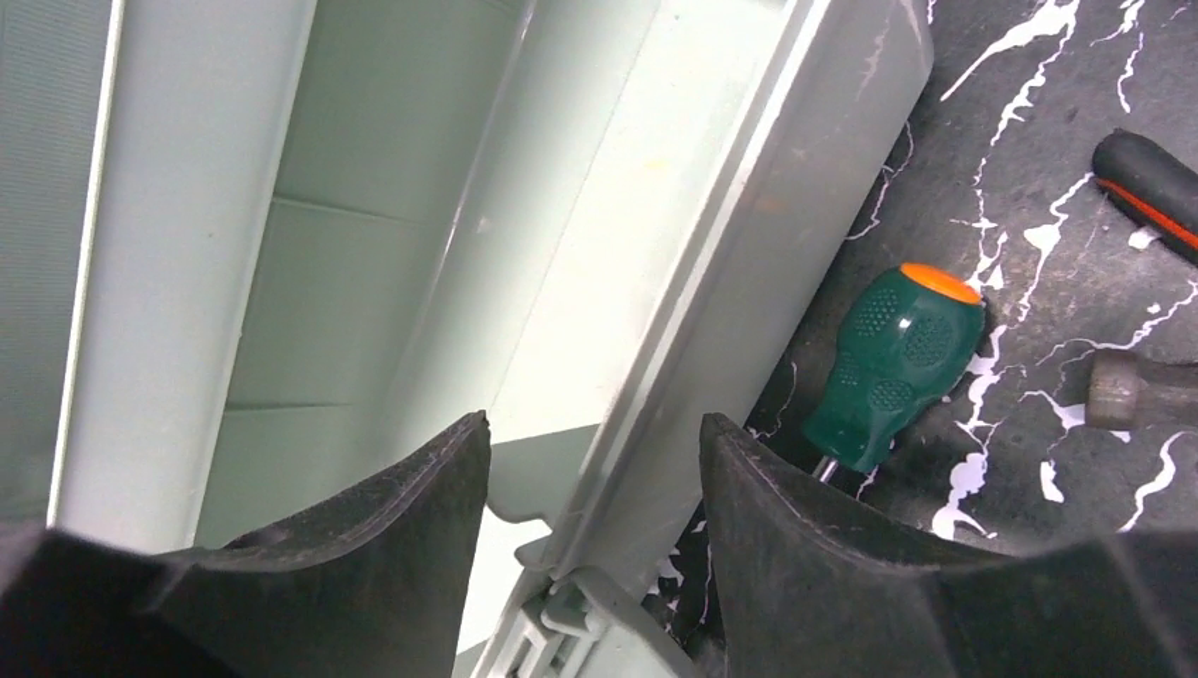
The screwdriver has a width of 1.3 inches.
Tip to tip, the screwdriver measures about 2.3 inches.
